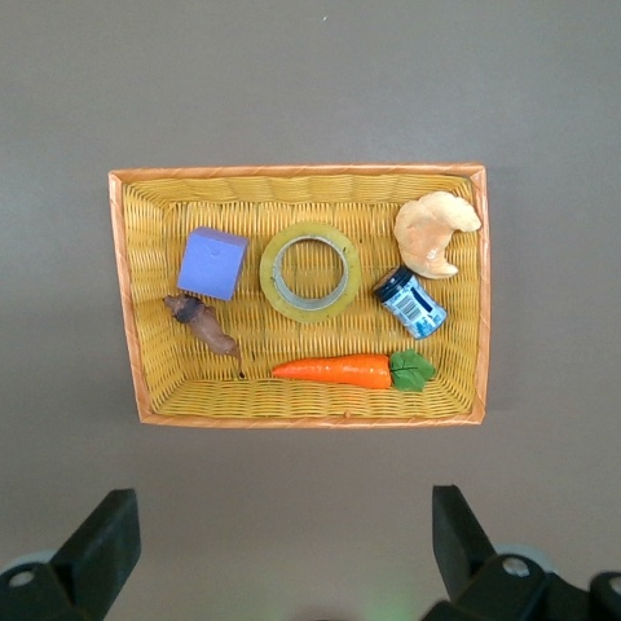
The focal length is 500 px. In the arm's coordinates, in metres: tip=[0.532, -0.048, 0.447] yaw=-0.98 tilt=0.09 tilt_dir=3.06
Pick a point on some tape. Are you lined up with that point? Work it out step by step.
Tape: at (304, 309)
Where the gripper would land: (326, 297)
Gap right in the picture ≈ -0.024 m
Gap up in the picture ≈ -0.011 m
Picture right, in the arm's axes = (cos(yaw), sin(yaw)) = (cos(-0.98), sin(-0.98)) = (0.557, -0.830)
Picture up, in the arm's axes = (-sin(yaw), cos(yaw)) = (0.830, 0.557)
Move = gap right × picture right + gap up × picture up = -0.024 × (0.557, -0.830) + (-0.011) × (0.830, 0.557) = (-0.022, 0.014) m
Goal = tip + move = (0.532, -0.048) + (-0.022, 0.014) = (0.510, -0.034) m
Distance to move = √((-0.022)² + 0.014²) = 0.026 m
Lined up (within 0.02 m)? 0.026 ≥ 0.02, so no
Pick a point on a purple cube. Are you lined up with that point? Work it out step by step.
Purple cube: at (215, 252)
Where the gripper would land: (326, 297)
Gap right in the picture ≈ -0.117 m
Gap up in the picture ≈ 0.054 m
Picture right, in the arm's axes = (cos(yaw), sin(yaw)) = (cos(-0.98), sin(-0.98)) = (0.557, -0.830)
Picture up, in the arm's axes = (-sin(yaw), cos(yaw)) = (0.830, 0.557)
Move = gap right × picture right + gap up × picture up = -0.117 × (0.557, -0.830) + 0.054 × (0.830, 0.557) = (-0.020, 0.127) m
Goal = tip + move = (0.532, -0.048) + (-0.020, 0.127) = (0.512, 0.079) m
Distance to move = √((-0.020)² + 0.127²) = 0.129 m
Lined up (within 0.02 m)? 0.129 ≥ 0.02, so no
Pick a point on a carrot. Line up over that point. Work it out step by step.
Carrot: at (361, 369)
Where the gripper would land: (326, 297)
Gap right in the picture ≈ 0.041 m
Gap up in the picture ≈ -0.085 m
Picture right, in the arm's axes = (cos(yaw), sin(yaw)) = (cos(-0.98), sin(-0.98)) = (0.557, -0.830)
Picture up, in the arm's axes = (-sin(yaw), cos(yaw)) = (0.830, 0.557)
Move = gap right × picture right + gap up × picture up = 0.041 × (0.557, -0.830) + (-0.085) × (0.830, 0.557) = (-0.048, -0.081) m
Goal = tip + move = (0.532, -0.048) + (-0.048, -0.081) = (0.484, -0.129) m
Distance to move = √((-0.048)² + (-0.081)²) = 0.094 m
Already lined up (within 0.02 m)? 0.094 ≥ 0.02, so no
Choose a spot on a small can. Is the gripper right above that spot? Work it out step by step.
Small can: at (399, 291)
Where the gripper would land: (326, 297)
Gap right in the picture ≈ 0.080 m
Gap up in the picture ≈ 0.009 m
Picture right, in the arm's axes = (cos(yaw), sin(yaw)) = (cos(-0.98), sin(-0.98)) = (0.557, -0.830)
Picture up, in the arm's axes = (-sin(yaw), cos(yaw)) = (0.830, 0.557)
Move = gap right × picture right + gap up × picture up = 0.080 × (0.557, -0.830) + 0.009 × (0.830, 0.557) = (0.052, -0.061) m
Goal = tip + move = (0.532, -0.048) + (0.052, -0.061) = (0.584, -0.109) m
Distance to move = √(0.052² + (-0.061)²) = 0.080 m
Lined up (within 0.02 m)? 0.080 ≥ 0.02, so no
